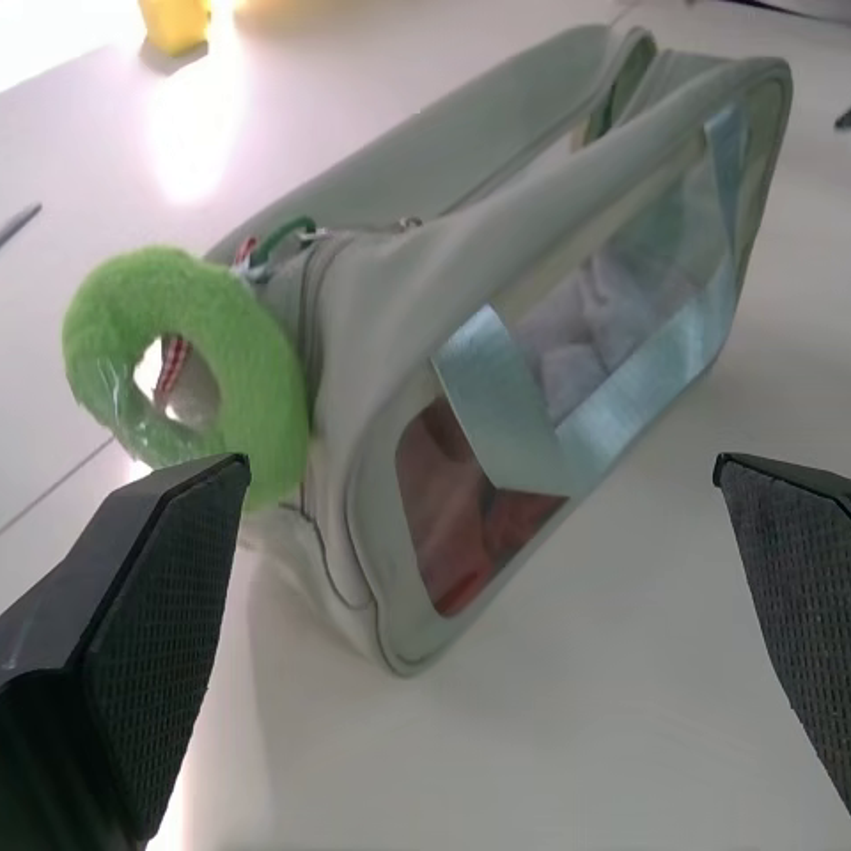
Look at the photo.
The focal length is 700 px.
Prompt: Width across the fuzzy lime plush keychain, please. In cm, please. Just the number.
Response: 7.5

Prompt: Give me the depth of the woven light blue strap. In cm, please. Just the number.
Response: 21.7

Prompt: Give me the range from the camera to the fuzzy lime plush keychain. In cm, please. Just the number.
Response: 17.4

